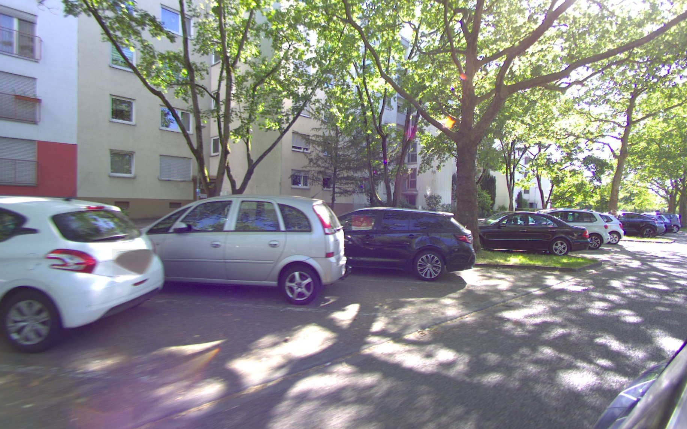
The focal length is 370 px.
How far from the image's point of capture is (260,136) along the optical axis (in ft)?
68.9

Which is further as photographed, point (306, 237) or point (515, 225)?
point (515, 225)

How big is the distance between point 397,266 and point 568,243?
25.5 ft

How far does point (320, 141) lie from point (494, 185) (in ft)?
95.5

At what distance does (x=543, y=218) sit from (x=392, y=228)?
8631 millimetres

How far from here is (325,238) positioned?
561 cm

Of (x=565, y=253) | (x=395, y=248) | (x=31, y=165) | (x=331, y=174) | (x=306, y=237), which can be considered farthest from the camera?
(x=331, y=174)

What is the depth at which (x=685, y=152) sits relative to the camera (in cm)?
3551

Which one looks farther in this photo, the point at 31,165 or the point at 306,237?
the point at 31,165

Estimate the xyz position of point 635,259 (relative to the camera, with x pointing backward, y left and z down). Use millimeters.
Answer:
(-12278, -9419, 1411)

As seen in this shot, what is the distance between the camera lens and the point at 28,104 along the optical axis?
16.5 metres

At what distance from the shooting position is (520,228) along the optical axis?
492 inches

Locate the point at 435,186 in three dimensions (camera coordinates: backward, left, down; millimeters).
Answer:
(-38200, -9343, -2759)

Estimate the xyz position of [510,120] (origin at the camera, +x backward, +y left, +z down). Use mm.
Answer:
(-23252, -10347, -5622)

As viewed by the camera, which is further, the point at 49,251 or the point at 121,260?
the point at 121,260

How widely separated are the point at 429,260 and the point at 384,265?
0.93 metres

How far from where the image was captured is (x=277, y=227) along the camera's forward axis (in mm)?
5615

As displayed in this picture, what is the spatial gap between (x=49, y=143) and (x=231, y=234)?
17004 millimetres

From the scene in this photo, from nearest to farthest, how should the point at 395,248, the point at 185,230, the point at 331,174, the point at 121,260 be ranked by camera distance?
the point at 121,260
the point at 185,230
the point at 395,248
the point at 331,174

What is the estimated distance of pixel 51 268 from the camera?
11.6 feet

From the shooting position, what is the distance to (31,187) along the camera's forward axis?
16605mm

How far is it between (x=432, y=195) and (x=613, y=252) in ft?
70.5

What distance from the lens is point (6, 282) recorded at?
352 cm
